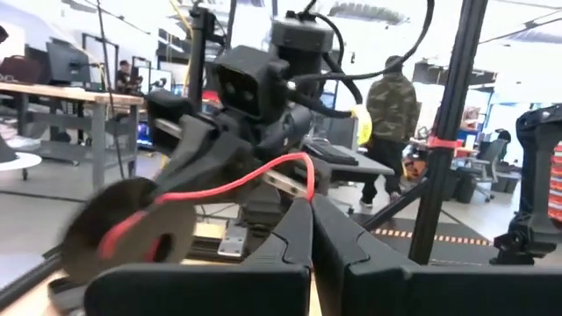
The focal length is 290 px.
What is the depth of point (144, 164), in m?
3.570
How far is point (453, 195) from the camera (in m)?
4.090
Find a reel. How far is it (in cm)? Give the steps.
Pixel: (126, 229)
Opposite edges: (62, 241), (195, 211)
Span in pixels = √((195 − 62)² + (241 − 211)²) = 136 px
Physical span ≈ 7.5 cm
Distance = focal length × physical span ÷ span in pixels = 290 × 7.5 ÷ 136 = 16.0 cm
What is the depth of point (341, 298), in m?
0.068
